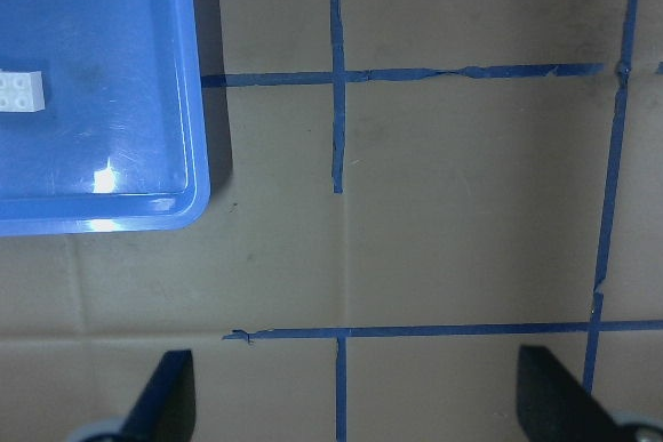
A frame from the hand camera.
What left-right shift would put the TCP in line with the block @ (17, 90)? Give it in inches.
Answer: 9.9 to the left
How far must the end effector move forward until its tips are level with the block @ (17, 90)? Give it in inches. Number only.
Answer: 11.0
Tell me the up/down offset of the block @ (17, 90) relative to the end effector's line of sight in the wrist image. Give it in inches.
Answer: 3.5 up
